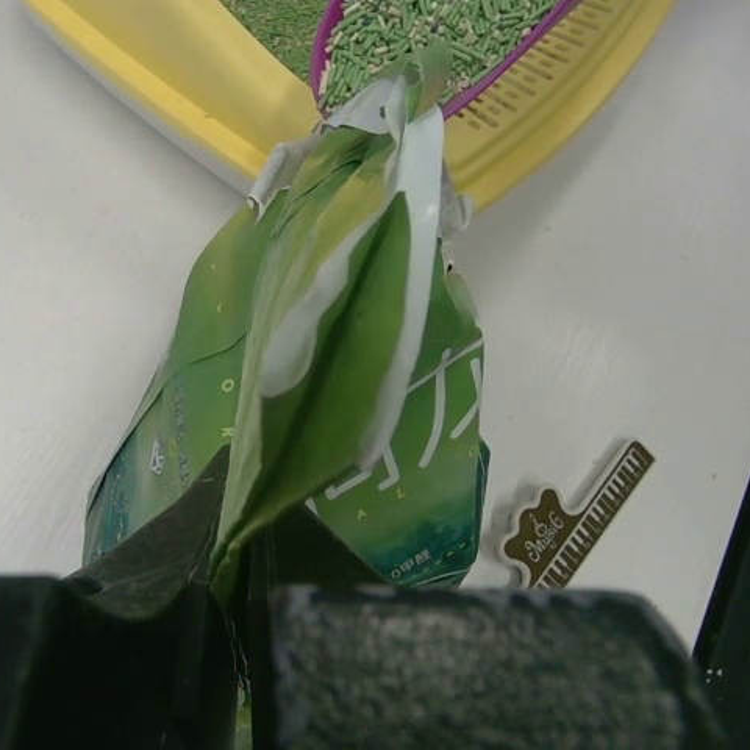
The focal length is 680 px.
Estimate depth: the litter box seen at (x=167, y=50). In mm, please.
approximately 310 millimetres

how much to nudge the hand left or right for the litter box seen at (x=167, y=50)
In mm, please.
left: 48 millimetres

